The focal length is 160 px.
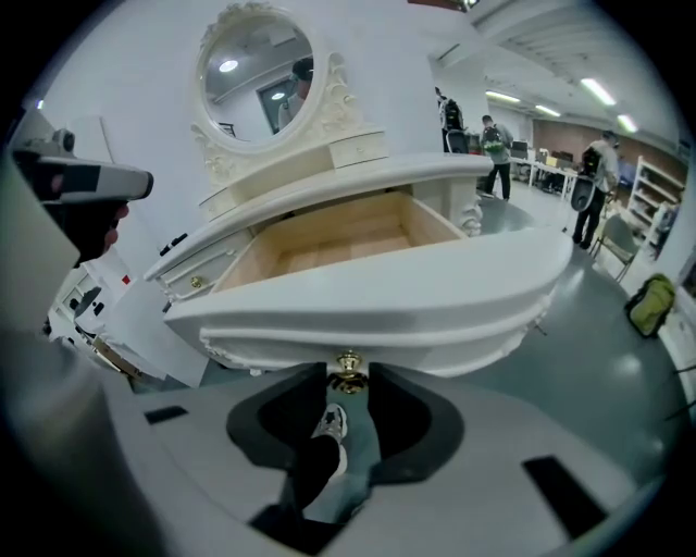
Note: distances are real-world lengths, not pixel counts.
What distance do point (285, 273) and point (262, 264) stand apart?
0.163ft

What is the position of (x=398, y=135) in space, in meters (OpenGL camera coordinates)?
(0.179, 0.555, -0.493)

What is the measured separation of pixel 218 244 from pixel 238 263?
13.5 cm

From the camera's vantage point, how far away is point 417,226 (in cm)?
25.8

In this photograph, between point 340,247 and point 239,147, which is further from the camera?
point 239,147

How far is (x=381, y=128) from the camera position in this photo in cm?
37.1

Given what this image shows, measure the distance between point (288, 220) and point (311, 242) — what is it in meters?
0.072

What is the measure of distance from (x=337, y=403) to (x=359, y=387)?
27.18 inches

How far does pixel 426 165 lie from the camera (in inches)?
7.97

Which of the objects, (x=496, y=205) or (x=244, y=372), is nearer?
(x=244, y=372)

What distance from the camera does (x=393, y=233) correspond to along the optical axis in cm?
33.6

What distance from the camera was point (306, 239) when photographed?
0.366 metres

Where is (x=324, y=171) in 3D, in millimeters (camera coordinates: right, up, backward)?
(-96, 389, -516)

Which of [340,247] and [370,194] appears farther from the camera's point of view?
[340,247]

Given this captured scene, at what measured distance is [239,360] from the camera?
137 millimetres

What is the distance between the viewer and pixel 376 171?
0.681 feet

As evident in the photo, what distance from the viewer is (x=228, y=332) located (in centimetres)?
12.1

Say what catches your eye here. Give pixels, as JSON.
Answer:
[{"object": "brass knob", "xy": [348, 373]}]
